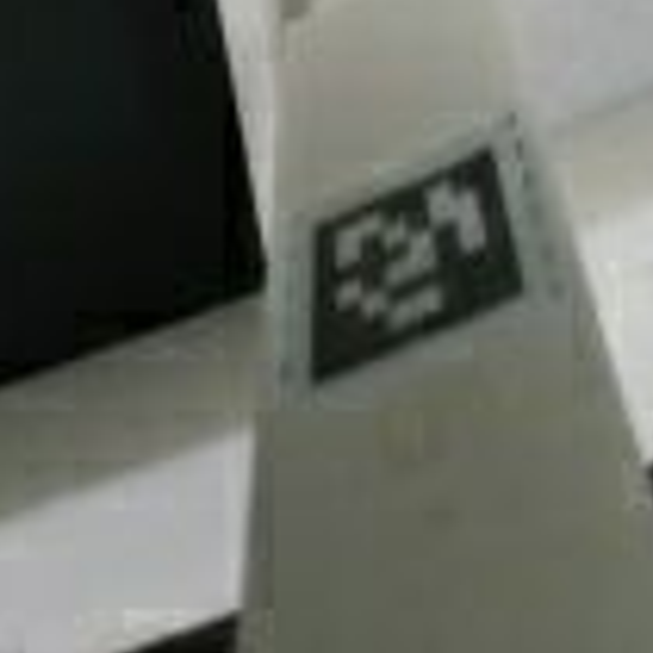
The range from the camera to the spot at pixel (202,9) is 18.1cm.
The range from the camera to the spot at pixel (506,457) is 7.9cm.
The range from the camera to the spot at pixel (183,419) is 17.6cm.
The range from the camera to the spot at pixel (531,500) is 7.5cm.
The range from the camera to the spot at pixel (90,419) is 18.6cm.
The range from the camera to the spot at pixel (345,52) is 13.6cm.
